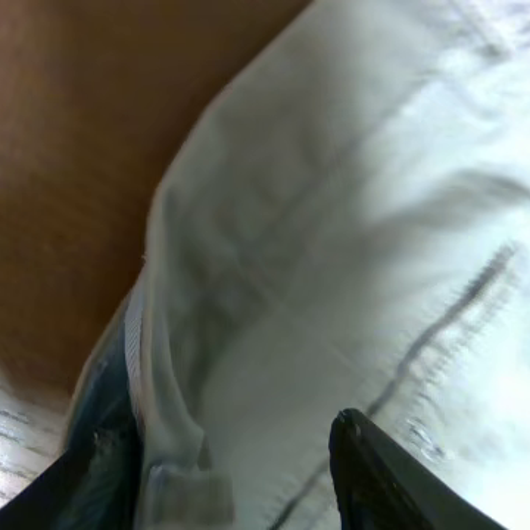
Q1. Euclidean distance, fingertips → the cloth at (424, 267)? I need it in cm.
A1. 10

